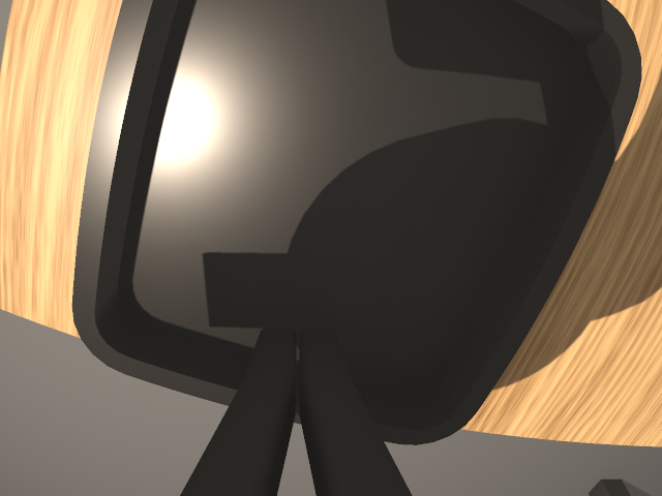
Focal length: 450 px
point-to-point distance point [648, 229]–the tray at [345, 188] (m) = 0.104
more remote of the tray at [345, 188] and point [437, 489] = point [437, 489]
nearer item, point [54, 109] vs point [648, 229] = point [54, 109]
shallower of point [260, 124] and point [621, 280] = point [260, 124]
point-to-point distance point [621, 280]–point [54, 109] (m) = 0.184
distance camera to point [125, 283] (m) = 0.122
